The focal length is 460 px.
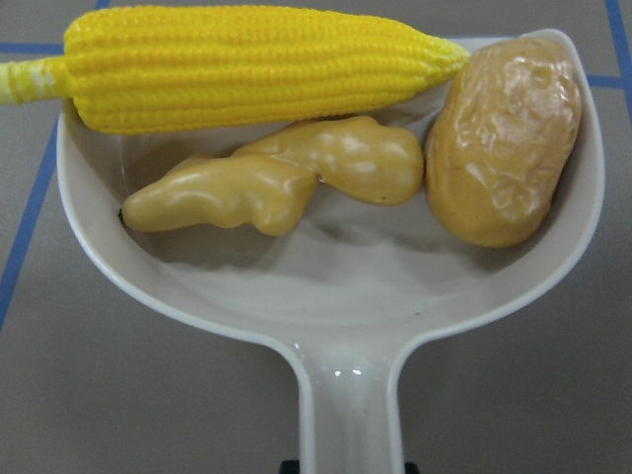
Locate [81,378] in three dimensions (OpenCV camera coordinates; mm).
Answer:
(-135, 80, 263)

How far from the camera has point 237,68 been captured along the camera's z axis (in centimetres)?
18.2

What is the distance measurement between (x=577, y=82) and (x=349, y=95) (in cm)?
9.0

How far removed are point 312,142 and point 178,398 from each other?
164mm

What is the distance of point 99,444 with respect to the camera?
0.25 m

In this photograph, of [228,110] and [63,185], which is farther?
[228,110]

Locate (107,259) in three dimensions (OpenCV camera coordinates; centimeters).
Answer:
(-7.4, 0.7, 16.2)

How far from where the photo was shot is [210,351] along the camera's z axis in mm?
266

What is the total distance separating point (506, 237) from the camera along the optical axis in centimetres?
17.5

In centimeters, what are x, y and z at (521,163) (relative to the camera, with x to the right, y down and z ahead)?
(7.5, -2.8, 16.7)

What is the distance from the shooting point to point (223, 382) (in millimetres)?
260

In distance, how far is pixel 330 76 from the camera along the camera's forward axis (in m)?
0.19

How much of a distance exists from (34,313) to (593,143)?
308 millimetres

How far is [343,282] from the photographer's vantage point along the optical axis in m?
0.20

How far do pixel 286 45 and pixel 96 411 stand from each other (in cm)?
21.8

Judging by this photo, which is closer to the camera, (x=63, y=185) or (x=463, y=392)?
(x=63, y=185)

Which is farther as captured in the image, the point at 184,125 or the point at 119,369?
the point at 119,369

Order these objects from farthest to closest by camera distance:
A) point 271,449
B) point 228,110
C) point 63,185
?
point 271,449 > point 228,110 > point 63,185

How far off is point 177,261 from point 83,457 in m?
0.14

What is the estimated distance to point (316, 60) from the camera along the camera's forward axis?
18.7cm

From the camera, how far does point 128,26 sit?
0.568ft

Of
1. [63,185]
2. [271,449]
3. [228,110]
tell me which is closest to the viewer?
[63,185]

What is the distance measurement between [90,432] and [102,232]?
14.0 centimetres
